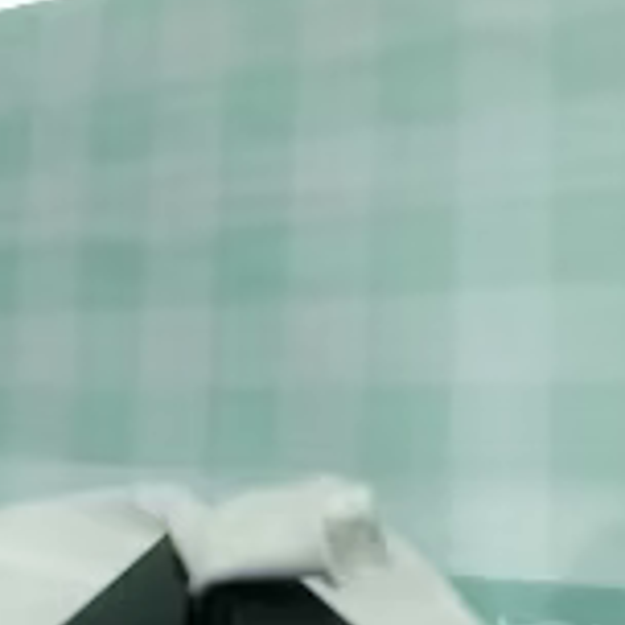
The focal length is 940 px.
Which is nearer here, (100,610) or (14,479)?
(100,610)

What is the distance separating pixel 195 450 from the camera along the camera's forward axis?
45.9 centimetres

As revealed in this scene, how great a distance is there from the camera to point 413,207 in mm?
458

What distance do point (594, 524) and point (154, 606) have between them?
0.967ft

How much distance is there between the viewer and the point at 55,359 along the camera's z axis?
0.494 metres

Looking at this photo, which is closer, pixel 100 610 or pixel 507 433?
pixel 100 610

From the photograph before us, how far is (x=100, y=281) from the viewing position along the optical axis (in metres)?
0.496

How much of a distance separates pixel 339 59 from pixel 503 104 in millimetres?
87

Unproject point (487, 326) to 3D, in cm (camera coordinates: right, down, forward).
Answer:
(7.7, 0.7, 43.1)

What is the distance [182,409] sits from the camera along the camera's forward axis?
46.5 cm

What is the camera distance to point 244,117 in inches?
19.56

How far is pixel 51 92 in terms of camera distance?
0.538 metres

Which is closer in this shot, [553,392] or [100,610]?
[100,610]

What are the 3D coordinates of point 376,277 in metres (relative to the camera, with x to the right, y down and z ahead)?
(0.030, -0.016, 0.453)

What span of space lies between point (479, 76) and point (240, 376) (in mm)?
181

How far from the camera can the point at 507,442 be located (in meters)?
0.415

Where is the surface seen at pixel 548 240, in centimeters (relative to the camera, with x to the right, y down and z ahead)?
(10.4, -3.1, 43.7)

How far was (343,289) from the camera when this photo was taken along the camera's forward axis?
1.496 ft

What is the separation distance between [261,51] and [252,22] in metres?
0.018

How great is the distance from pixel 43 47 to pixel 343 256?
23.0 centimetres

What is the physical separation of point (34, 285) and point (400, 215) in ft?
0.667
